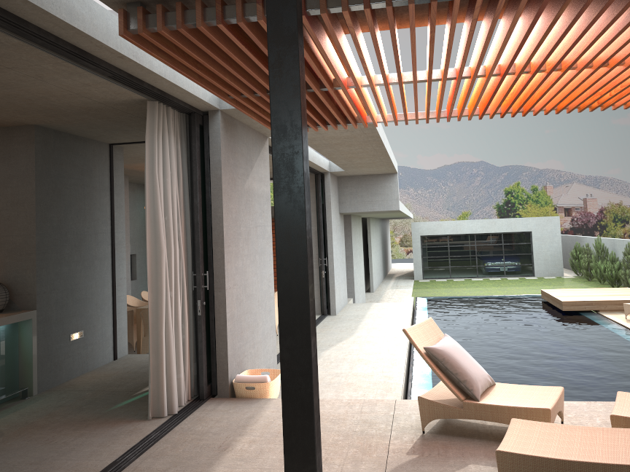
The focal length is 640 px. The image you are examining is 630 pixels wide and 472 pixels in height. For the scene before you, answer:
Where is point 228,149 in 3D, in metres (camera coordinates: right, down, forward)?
(-0.94, -0.94, 6.93)

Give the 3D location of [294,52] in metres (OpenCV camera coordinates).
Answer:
(-0.08, -0.71, 2.44)

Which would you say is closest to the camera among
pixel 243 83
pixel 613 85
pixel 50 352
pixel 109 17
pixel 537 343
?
pixel 109 17

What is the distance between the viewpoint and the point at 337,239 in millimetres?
15732

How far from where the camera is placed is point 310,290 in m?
2.49

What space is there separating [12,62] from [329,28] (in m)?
2.49

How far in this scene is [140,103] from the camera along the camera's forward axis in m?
6.17

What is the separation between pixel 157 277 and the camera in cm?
599

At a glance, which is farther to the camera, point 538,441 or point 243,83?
point 243,83

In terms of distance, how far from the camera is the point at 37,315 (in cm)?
705

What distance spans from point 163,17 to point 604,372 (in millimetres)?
7448

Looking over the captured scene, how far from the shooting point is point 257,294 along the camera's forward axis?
796cm

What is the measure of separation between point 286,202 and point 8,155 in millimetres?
5731

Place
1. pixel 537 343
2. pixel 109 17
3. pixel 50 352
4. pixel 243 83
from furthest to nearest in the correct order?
1. pixel 537 343
2. pixel 50 352
3. pixel 243 83
4. pixel 109 17

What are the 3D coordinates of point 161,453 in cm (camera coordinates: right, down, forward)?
(-119, 167, 510)

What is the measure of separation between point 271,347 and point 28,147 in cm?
390

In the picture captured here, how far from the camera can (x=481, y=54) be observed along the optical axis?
4189mm

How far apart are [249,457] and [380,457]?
972 millimetres

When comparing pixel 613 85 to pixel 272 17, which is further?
pixel 613 85

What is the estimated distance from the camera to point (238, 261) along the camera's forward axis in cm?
718

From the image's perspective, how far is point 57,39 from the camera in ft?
13.0

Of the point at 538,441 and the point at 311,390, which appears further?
the point at 538,441

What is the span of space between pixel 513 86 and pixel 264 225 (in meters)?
4.04
